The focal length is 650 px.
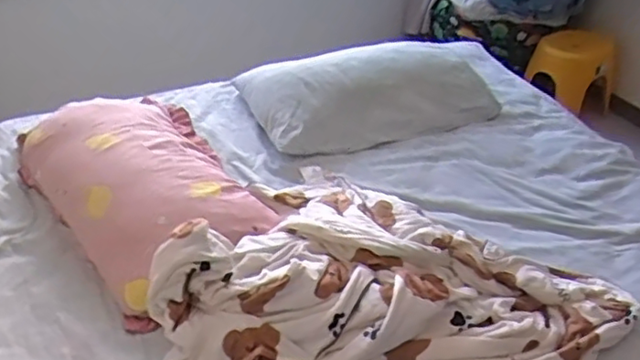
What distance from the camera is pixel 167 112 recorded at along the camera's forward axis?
189.9cm

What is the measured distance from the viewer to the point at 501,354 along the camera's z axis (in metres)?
1.10

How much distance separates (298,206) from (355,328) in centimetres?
48.4

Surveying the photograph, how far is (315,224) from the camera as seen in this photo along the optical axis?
4.273 ft

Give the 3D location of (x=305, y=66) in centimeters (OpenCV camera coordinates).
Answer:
(-4.2, -33.7, 193.4)

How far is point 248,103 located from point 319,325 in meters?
0.98

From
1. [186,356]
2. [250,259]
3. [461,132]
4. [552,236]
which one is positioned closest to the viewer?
[186,356]

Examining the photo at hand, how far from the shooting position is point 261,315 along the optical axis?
1.14 metres

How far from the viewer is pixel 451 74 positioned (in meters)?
2.02

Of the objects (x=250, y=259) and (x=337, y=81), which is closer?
(x=250, y=259)

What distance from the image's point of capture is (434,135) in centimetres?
186.0

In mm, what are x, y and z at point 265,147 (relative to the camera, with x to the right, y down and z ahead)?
(-150, -90, 1804)

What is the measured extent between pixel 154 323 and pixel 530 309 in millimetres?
683

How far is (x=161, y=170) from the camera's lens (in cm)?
142.0

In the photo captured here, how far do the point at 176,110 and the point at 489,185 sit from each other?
0.93 metres

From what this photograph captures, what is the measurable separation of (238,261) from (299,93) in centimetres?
71.2

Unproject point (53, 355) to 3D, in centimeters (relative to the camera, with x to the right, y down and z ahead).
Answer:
(-47.4, 31.3, 116.0)

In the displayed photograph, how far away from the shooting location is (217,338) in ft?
3.75

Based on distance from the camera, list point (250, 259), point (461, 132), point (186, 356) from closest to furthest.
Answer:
point (186, 356) → point (250, 259) → point (461, 132)

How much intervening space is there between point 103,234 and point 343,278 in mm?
503

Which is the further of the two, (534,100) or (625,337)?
(534,100)

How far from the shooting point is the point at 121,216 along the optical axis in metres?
1.31

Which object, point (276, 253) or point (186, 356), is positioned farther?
point (276, 253)
